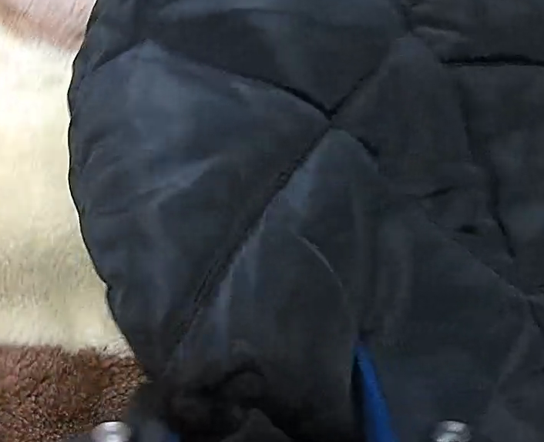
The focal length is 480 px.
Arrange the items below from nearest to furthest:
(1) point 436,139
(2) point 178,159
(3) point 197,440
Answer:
(3) point 197,440, (2) point 178,159, (1) point 436,139

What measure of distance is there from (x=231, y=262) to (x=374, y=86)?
77 millimetres

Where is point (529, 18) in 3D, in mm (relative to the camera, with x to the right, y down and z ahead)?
(110, -87, 169)

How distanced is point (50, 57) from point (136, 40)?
2.00 inches

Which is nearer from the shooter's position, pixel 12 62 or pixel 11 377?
pixel 11 377

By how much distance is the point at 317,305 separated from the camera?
10.7cm

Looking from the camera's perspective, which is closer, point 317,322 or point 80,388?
point 317,322

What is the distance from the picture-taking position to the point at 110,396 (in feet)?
0.439

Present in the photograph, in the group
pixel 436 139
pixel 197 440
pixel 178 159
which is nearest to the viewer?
pixel 197 440

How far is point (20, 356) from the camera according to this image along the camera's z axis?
5.15 inches

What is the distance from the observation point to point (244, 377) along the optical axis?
0.097 m

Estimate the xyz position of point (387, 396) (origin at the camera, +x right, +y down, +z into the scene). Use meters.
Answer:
(0.024, 0.037, 0.093)

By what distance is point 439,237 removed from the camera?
5.47 inches

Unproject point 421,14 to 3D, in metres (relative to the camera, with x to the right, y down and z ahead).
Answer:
(0.057, -0.080, 0.165)

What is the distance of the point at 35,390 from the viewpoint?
0.128 meters

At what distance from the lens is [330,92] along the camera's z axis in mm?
140

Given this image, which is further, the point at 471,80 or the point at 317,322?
the point at 471,80

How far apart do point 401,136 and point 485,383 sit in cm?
8.2

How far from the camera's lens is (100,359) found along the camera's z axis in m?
0.137

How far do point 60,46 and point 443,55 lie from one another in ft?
0.491

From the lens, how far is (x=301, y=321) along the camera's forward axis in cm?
10.3

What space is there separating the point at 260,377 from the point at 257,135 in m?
0.063

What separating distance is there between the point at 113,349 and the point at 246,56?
0.099 m
